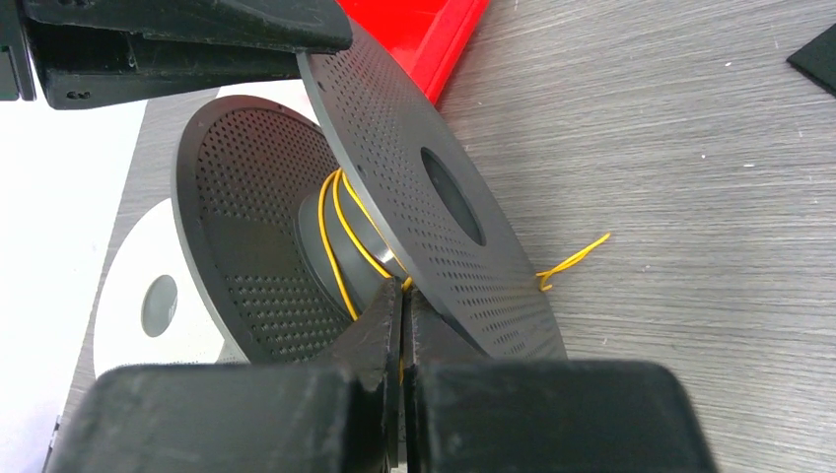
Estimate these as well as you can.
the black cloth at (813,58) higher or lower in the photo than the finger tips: Higher
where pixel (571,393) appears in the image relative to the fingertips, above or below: Below
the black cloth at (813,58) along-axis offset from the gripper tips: 13 centimeters
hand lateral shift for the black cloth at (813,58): Right: 21 centimeters
